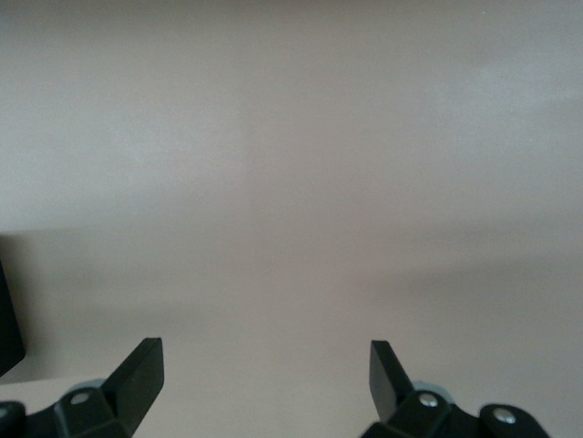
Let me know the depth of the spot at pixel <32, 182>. 548 mm
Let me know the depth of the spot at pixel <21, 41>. 522 mm
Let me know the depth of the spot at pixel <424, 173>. 523 mm
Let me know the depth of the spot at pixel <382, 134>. 519 mm
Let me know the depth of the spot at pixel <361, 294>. 549 mm
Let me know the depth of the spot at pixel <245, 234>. 545 mm
